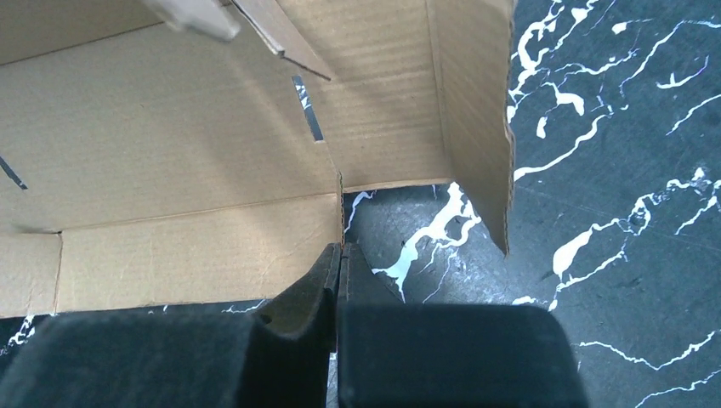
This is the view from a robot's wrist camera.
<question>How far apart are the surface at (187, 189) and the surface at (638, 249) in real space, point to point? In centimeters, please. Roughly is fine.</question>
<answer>22cm</answer>
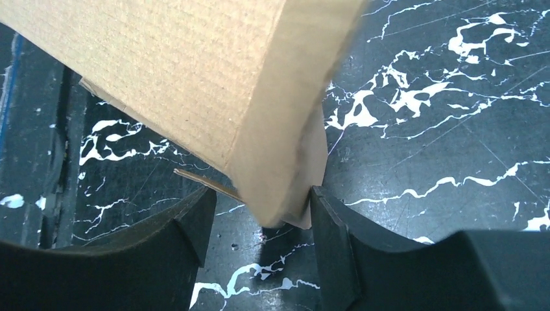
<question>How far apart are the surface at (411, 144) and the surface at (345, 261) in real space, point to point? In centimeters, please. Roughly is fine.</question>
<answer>13cm</answer>
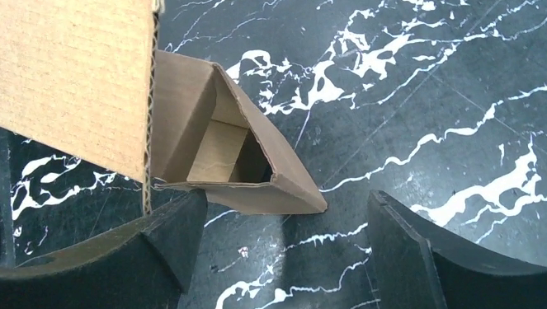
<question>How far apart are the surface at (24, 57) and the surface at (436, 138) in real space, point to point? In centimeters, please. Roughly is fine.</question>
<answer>19cm</answer>
